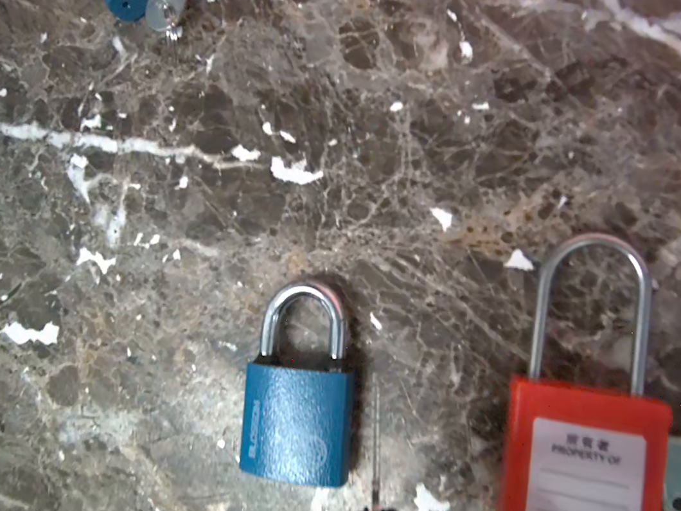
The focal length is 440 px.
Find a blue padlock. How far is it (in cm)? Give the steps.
Location: (300, 402)
Edges: (246, 378), (353, 387)
Apparent span = √((353 - 246)² + (387 - 378)²) = 107 px
Physical span ≈ 3.7 cm
Distance from the camera = focal length · physical span / apparent span = 440 · 3.7 / 107 = 15.2 cm
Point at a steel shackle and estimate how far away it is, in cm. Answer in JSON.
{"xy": [313, 290], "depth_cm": 14.7}
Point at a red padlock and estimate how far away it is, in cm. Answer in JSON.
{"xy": [587, 439], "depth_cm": 11.4}
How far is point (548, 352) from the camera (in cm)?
13.6
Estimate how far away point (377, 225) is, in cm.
15.2
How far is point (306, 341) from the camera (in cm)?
15.6
